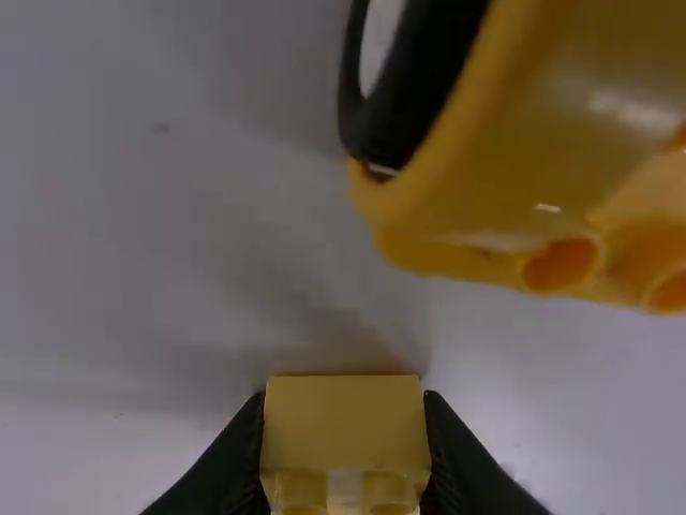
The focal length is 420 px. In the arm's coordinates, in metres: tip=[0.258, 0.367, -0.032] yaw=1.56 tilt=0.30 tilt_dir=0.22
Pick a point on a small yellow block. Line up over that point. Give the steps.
Small yellow block: pixel (343, 420)
Spot straight below the gripper: (347, 416)
Gap right in the image ≈ -0.001 m
Gap up in the image ≈ 0.014 m
Image right, in the arm's axes = (cos(yaw), sin(yaw)) = (cos(1.56), sin(1.56)) = (0.011, 1.000)
Image up, in the arm's axes = (-sin(yaw), cos(yaw)) = (-1.000, 0.011)
Move = gap right * image right + gap up * image up = -0.001 * (0.011, 1.000) + 0.014 * (-1.000, 0.011) = (-0.014, -0.001) m
Target = tip + move = (0.258, 0.367) + (-0.014, -0.001) = (0.244, 0.366) m
Distance to move = sqrt((-0.014)^2 + (-0.001)^2) = 0.014 m
Lined up before moving (within 0.02 m)? 0.014 < 0.02, so yes
